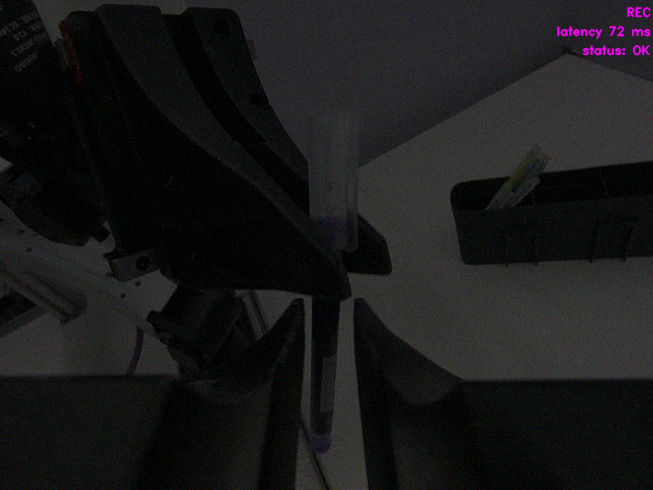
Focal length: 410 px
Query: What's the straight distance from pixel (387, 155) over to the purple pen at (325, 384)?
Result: 62 centimetres.
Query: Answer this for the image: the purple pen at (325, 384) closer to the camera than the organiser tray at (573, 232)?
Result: Yes.
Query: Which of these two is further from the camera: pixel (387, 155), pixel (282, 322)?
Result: Pixel (387, 155).
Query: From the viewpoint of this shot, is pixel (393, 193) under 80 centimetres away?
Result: Yes.
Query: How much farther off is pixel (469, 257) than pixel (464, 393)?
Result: 47 centimetres.
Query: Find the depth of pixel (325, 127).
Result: 11 centimetres.
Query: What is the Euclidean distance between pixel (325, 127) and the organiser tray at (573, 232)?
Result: 42 centimetres.
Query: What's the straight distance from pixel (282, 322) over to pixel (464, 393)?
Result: 9 centimetres.
